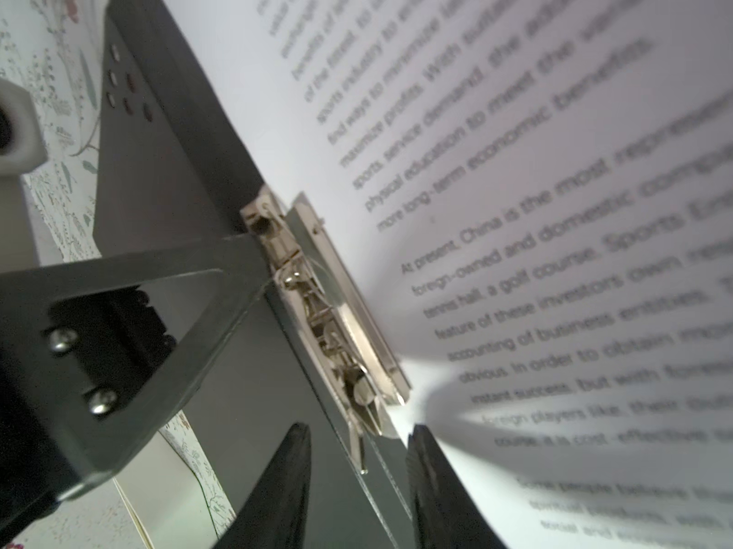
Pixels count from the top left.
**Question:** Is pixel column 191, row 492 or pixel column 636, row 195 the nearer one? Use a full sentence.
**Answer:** Of pixel column 191, row 492 and pixel column 636, row 195, nearest the camera position is pixel column 636, row 195.

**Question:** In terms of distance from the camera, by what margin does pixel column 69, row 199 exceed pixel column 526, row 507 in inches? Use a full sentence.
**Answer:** Taking pixel column 526, row 507 as the reference, pixel column 69, row 199 is farther away by 8.0 in.

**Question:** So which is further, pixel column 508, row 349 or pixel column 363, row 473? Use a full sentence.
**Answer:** Between pixel column 508, row 349 and pixel column 363, row 473, the greater distance from the camera belongs to pixel column 363, row 473.

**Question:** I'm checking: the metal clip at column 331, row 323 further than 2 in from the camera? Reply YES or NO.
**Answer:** YES.

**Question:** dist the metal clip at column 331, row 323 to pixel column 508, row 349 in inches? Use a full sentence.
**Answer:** The distance from the metal clip at column 331, row 323 to pixel column 508, row 349 is 2.3 in.

